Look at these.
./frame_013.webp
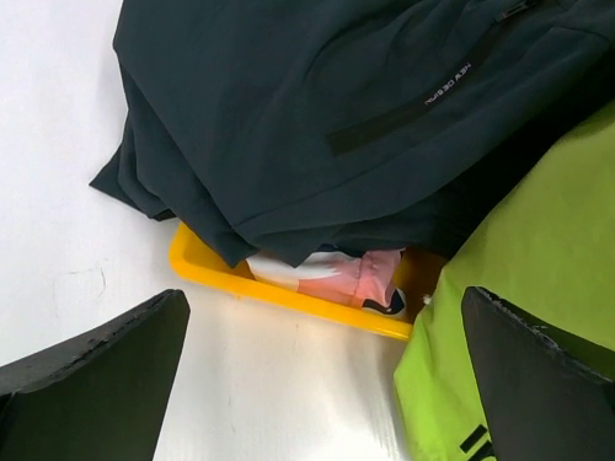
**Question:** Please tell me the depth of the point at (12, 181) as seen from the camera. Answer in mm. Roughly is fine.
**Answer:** 443 mm.

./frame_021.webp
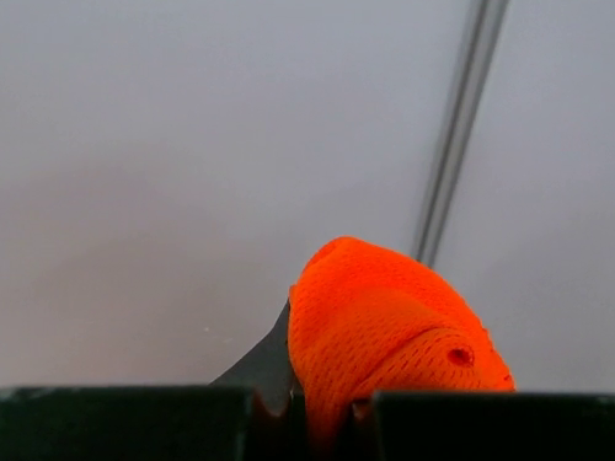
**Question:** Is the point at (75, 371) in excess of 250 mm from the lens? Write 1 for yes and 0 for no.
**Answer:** 1

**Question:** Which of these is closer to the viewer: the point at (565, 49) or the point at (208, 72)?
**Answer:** The point at (208, 72).

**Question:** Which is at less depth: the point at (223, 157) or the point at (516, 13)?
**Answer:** The point at (223, 157).

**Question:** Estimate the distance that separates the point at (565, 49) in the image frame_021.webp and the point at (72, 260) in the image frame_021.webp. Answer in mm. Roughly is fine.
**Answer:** 530 mm.

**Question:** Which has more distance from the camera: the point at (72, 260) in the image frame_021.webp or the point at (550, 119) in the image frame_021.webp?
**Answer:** The point at (550, 119) in the image frame_021.webp.

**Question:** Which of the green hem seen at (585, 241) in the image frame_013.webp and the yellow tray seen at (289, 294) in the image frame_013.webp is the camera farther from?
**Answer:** The yellow tray.

